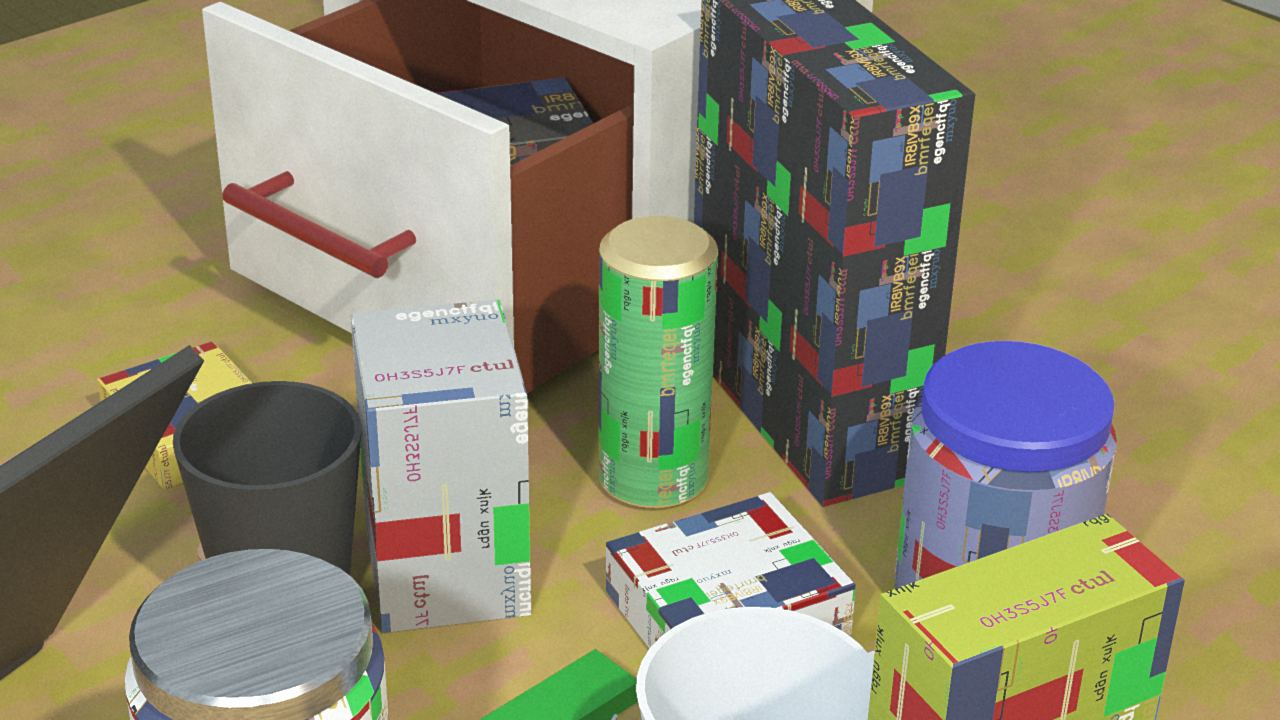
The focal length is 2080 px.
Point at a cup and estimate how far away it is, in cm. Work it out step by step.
Position in the image: (267, 453)
Opposite edges: (179, 467), (357, 481)
Span in the image = √((357 − 179)² + (481 − 467)²) = 179 px
Real span ≈ 7.2 cm
Distance = focal length × real span / span in the image = 2080 × 7.2 / 179 = 83.7 cm
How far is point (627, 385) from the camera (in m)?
0.945
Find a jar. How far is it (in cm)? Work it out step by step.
Position in the image: (1002, 454)
Opposite edges: (907, 459), (1109, 481)
Span in the image = √((1109 − 907)² + (481 − 459)²) = 203 px
Real span ≈ 8.4 cm
Distance = focal length × real span / span in the image = 2080 × 8.4 / 203 = 86.1 cm
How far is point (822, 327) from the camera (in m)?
0.945
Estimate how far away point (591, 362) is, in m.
1.089
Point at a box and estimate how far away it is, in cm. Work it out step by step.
Position in the image: (725, 569)
Opposite edges: (606, 577), (834, 561)
Span in the image = √((834 − 606)² + (577 − 561)²) = 229 px
Real span ≈ 10.1 cm
Distance = focal length × real span / span in the image = 2080 × 10.1 / 229 = 91.7 cm
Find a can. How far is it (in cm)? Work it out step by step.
Position in the image: (656, 360)
Opposite edges: (657, 508), (658, 216)
Span in the image = √((658 − 657)² + (508 − 216)²) = 292 px
Real span ≈ 13.9 cm
Distance = focal length × real span / span in the image = 2080 × 13.9 / 292 = 99.0 cm
